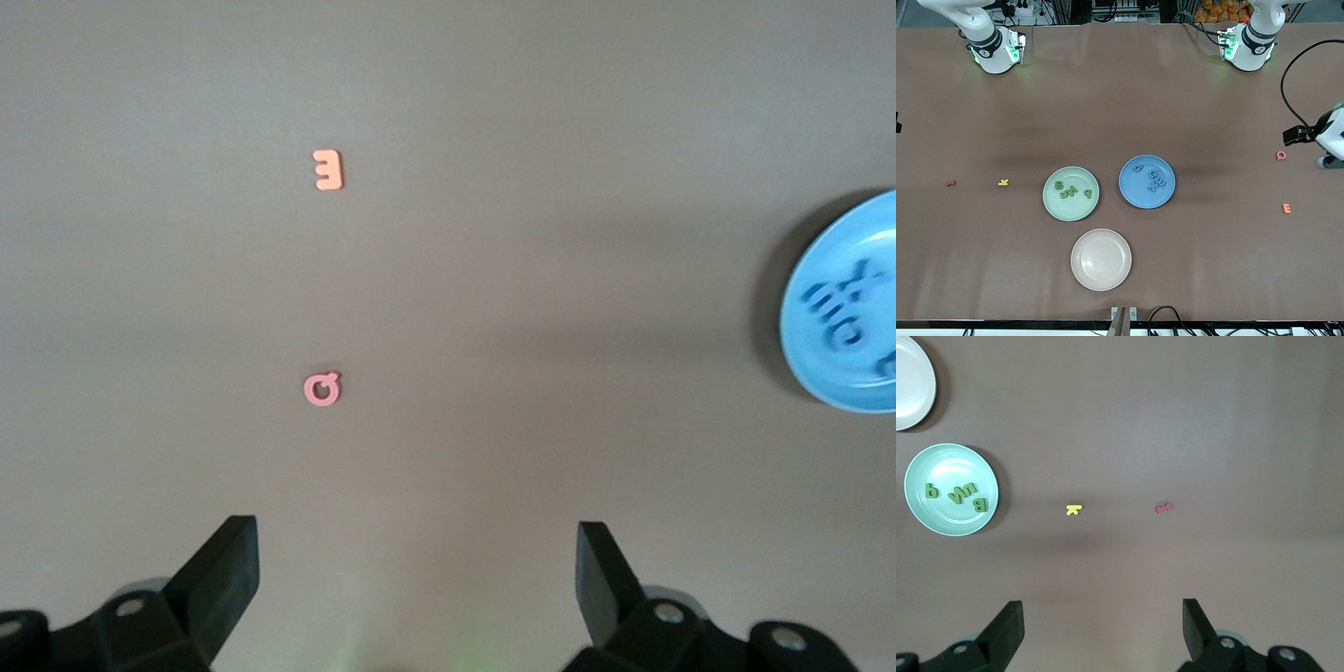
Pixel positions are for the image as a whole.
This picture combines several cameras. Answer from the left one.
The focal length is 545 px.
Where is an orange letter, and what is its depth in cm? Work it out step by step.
Position in the image: (329, 171)
Endpoints: (327, 150), (331, 190)
Apparent size = sqrt((331 - 327)^2 + (190 - 150)^2) = 40 px
True size: about 3.2 cm
Distance = focal length * true size / apparent size = 545 * 3.2 / 40 = 43.6 cm
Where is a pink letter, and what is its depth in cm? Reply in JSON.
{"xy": [324, 388], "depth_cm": 52.0}
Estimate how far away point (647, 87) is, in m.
0.432
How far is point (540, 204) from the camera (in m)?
0.463
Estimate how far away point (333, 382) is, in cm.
51.2
